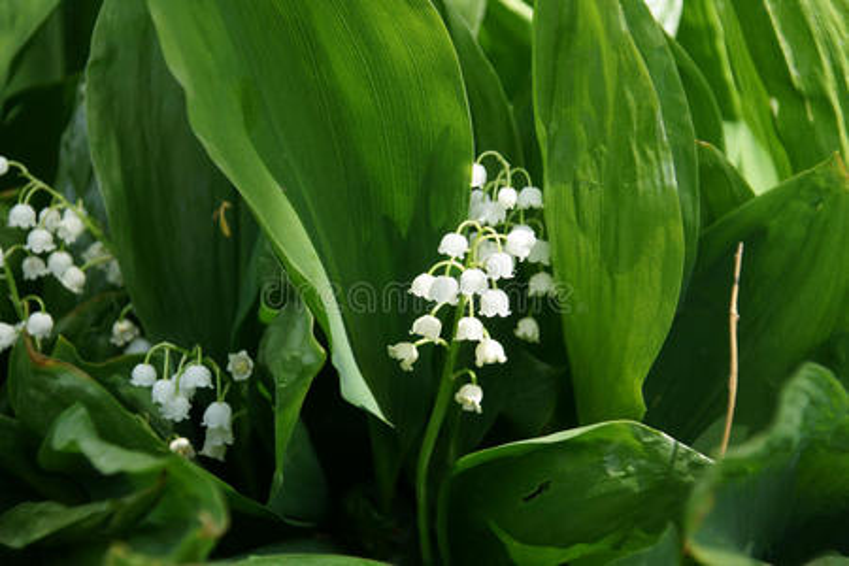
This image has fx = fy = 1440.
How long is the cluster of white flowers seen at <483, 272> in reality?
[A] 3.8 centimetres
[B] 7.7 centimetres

B

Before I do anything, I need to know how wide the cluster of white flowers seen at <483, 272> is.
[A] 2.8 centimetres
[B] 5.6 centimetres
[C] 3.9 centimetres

C

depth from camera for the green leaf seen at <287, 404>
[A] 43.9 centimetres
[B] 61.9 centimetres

A

